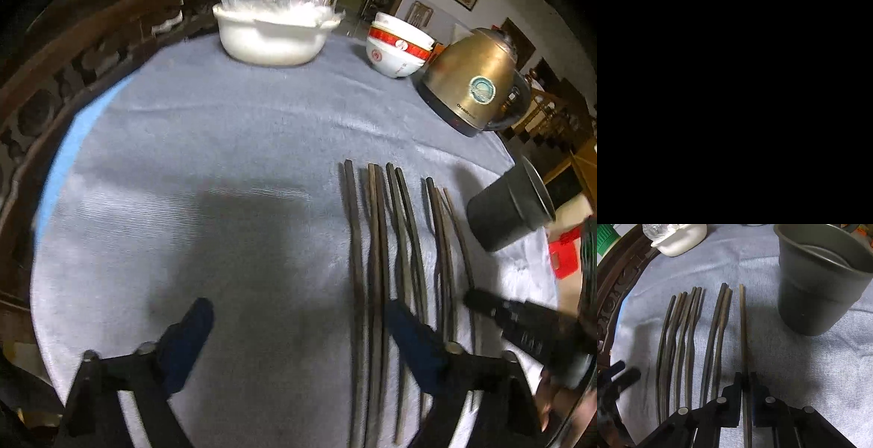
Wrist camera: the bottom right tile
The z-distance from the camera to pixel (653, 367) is 17 centimetres.
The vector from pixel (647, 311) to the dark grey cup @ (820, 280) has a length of 30 centimetres.
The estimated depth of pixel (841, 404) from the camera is 8 centimetres.
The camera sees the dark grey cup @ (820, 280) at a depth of 5 centimetres.
